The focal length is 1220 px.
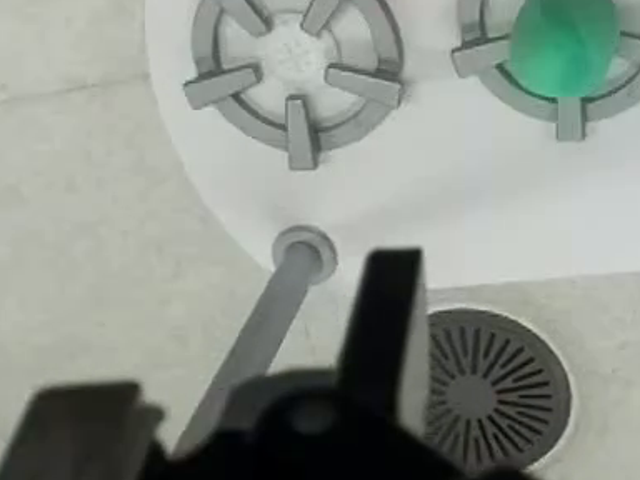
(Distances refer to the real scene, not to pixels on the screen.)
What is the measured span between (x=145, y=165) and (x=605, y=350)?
0.536 metres

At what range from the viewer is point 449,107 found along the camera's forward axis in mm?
745

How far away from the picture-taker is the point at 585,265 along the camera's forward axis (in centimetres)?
77.0

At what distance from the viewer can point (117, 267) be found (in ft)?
4.724

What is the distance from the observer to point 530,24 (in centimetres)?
64.1

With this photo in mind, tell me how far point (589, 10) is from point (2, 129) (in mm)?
898

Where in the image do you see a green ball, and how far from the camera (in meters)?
(564, 39), 0.628 meters

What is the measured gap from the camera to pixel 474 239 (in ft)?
2.573

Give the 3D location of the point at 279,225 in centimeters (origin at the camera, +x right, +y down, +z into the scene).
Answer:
(-2.4, -1.0, 81.8)

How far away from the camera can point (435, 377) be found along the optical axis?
1.383 metres

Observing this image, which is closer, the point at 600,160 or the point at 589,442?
the point at 600,160

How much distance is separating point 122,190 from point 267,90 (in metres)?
0.650

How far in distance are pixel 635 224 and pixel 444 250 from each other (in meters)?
0.126

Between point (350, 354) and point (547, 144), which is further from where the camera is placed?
point (547, 144)

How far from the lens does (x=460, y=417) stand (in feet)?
4.588

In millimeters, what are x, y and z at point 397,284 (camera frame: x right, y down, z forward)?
(9, 5, 144)

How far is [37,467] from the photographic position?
0.112 meters
